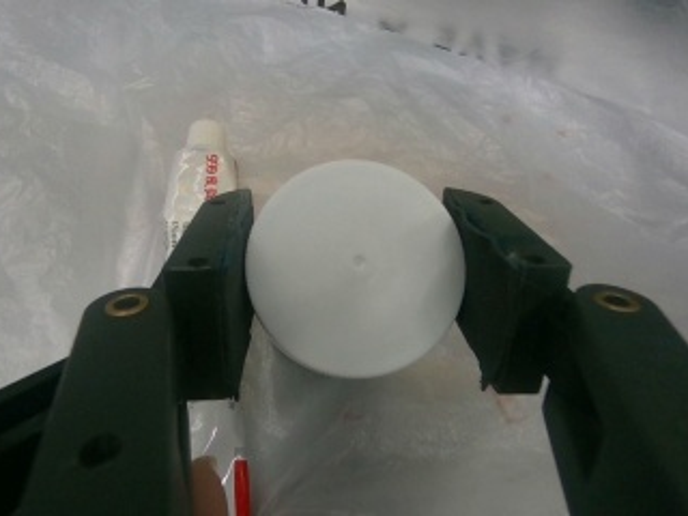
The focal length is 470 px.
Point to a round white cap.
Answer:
(357,265)

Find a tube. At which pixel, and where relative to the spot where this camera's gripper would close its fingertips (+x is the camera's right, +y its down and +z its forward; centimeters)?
(198,179), offset (-4.5, -2.0, 3.7)

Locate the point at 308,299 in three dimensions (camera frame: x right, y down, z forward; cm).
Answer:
(-0.6, 0.7, 8.2)

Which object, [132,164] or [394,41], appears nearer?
[132,164]

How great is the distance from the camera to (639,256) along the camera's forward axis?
0.172 metres

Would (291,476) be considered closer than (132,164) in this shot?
Yes

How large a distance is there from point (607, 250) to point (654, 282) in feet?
0.059

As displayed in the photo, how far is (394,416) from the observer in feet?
0.402

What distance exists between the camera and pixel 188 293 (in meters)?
0.073

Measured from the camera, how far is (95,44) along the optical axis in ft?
0.582

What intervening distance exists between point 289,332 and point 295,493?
0.047 m

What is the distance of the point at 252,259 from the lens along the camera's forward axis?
0.283 feet

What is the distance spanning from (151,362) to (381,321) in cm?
3.8

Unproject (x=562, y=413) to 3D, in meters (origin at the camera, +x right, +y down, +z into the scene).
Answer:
(0.032, 0.023, 0.070)

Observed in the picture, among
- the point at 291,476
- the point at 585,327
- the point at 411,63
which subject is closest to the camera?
the point at 585,327

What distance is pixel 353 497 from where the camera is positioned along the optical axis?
0.109m

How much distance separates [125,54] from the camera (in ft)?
0.587

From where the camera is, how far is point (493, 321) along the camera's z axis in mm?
77

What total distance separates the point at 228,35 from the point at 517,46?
0.127 metres
